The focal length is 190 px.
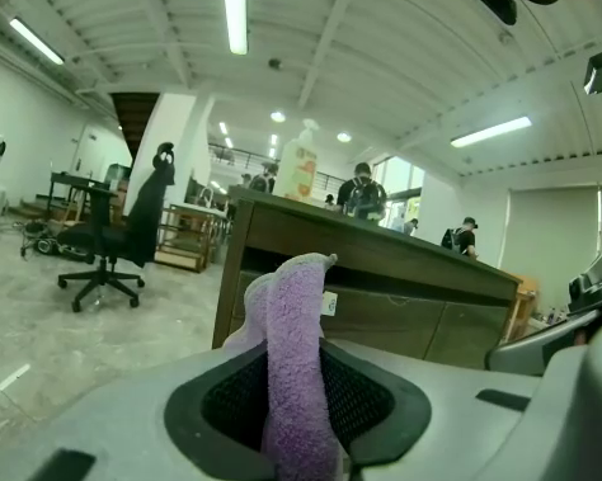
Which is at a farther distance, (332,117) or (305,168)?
(332,117)

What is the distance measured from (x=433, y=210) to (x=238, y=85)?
15.513ft

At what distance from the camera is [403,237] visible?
26.4cm

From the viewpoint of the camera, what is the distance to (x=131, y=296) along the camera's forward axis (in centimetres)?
99.5

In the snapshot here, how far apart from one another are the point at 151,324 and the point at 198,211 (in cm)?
178.2

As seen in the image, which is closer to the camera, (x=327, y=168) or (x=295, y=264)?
(x=295, y=264)

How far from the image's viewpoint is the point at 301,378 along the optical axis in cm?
7.5

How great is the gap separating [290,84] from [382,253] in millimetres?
3199

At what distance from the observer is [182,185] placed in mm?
2538

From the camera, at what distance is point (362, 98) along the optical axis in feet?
7.900

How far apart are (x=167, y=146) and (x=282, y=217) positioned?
1.425 m

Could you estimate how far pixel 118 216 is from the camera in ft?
7.738

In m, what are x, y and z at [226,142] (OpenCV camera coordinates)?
(-1.596, -2.150, 3.751)

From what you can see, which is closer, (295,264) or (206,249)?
(295,264)

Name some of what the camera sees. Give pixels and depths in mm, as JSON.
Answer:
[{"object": "purple cloth", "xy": [295, 340], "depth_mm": 81}]

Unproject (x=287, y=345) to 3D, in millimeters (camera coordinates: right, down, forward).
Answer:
(-6, 48, 80)

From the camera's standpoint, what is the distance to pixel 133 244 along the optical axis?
0.939 meters

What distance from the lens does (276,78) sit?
7.581ft
